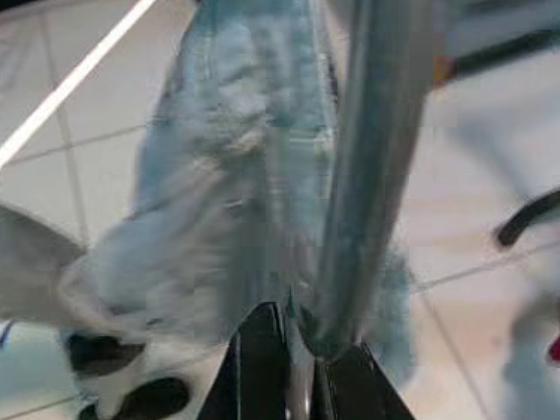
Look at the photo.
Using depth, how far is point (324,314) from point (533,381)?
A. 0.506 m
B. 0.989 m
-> B.
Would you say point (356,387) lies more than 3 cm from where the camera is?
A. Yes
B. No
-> A.
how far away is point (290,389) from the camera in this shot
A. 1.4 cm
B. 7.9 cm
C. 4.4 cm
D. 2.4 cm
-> B.
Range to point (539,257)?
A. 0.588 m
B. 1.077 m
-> B.
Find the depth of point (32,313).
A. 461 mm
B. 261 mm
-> A.
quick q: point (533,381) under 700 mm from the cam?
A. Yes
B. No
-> B.
